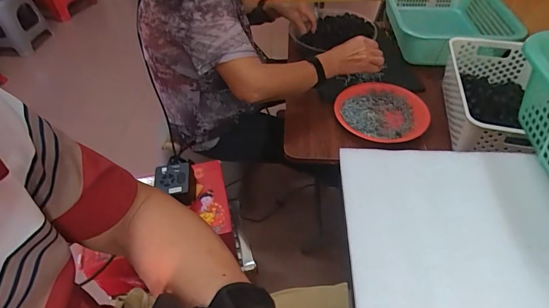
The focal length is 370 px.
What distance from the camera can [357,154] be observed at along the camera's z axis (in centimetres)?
42.7

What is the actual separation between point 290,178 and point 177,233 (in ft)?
2.911

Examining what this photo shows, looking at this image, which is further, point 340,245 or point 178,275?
point 340,245

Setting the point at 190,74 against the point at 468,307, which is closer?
the point at 468,307

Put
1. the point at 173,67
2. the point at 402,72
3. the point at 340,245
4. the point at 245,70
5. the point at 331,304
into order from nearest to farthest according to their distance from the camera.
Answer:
1. the point at 331,304
2. the point at 245,70
3. the point at 173,67
4. the point at 402,72
5. the point at 340,245

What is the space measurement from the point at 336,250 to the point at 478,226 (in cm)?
82.0

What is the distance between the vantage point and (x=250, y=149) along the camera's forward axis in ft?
3.137

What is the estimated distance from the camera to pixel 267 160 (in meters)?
1.006

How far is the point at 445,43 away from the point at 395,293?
2.470 feet

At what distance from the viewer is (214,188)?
0.784 meters

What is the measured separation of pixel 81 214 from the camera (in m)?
0.302

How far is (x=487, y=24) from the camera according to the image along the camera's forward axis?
1129 millimetres

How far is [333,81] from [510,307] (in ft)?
2.104

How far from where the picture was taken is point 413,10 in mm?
1157

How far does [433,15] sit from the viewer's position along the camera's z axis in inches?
46.04

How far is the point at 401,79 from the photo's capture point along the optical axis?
3.011 feet

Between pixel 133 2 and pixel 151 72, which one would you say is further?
pixel 133 2

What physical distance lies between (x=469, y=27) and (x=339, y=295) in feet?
3.350

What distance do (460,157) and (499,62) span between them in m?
0.577

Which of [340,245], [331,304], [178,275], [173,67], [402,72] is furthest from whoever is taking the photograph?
[340,245]

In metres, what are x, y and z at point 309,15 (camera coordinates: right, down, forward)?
(0.090, -0.353, 0.930)

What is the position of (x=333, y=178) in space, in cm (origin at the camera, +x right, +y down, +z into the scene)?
(18.6, 7.6, 114.5)

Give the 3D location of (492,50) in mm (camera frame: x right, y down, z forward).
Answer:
(503, -239, 844)
